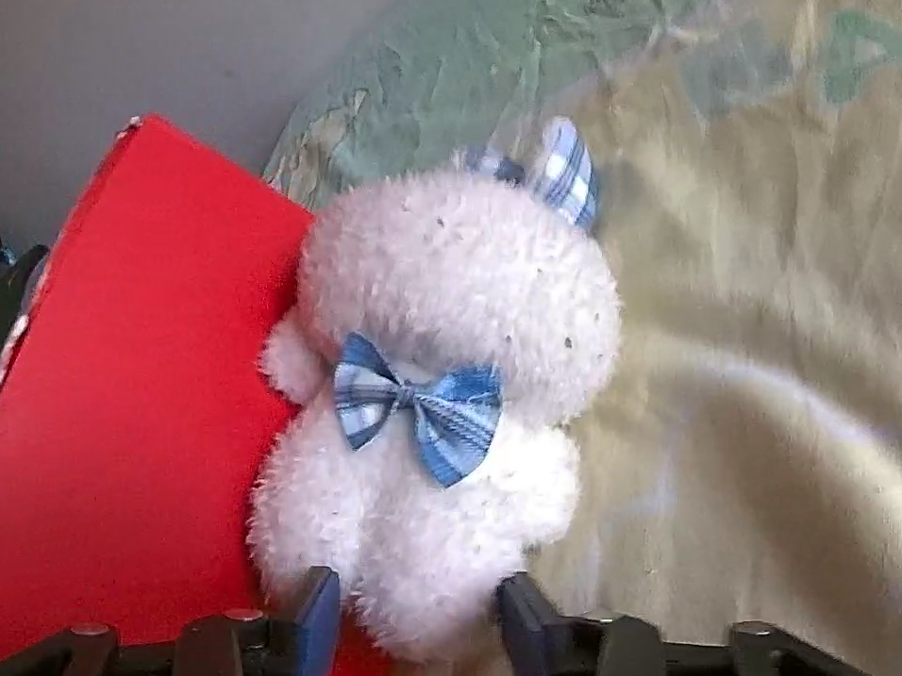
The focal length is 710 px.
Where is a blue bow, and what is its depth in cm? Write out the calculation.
Location: (432, 403)
Edges: (333, 393), (495, 434)
Apparent size = sqrt((495 - 333)^2 + (434 - 393)^2) = 167 px
Real size: about 3.7 cm
Distance = focal length * real size / apparent size = 710 * 3.7 / 167 = 15.7 cm
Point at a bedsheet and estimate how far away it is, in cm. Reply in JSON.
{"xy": [894, 366], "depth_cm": 11.3}
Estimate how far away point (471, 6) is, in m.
0.382
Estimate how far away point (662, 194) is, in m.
0.185
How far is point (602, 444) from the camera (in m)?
0.167
